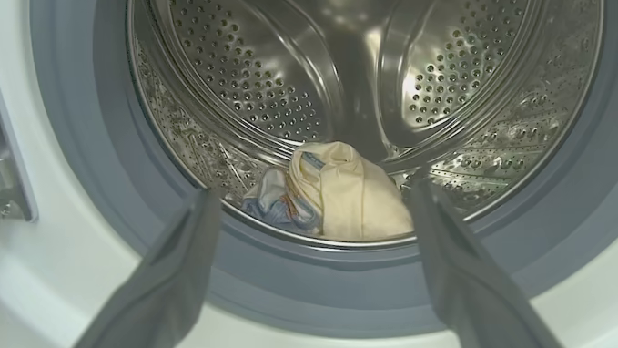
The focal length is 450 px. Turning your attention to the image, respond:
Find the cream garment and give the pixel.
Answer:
(351, 200)

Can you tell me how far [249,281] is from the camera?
28.3cm

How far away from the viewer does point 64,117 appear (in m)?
0.209

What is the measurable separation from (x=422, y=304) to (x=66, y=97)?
0.233m

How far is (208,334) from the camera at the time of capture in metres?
0.302

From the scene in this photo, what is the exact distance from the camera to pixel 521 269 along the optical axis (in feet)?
0.885

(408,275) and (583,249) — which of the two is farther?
(408,275)

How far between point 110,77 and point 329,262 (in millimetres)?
186

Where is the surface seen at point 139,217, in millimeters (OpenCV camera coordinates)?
(-90, 23, 246)

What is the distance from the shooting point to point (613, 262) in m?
0.263

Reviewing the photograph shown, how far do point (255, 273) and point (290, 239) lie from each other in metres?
0.049

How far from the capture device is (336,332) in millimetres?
301

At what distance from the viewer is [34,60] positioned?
193 mm

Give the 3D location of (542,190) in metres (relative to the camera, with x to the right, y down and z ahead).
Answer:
(0.145, 0.011, 0.275)

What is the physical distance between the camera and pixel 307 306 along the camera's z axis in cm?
29.1

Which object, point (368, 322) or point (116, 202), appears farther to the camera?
point (368, 322)

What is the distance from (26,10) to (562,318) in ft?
1.113

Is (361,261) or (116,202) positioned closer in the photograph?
(116,202)
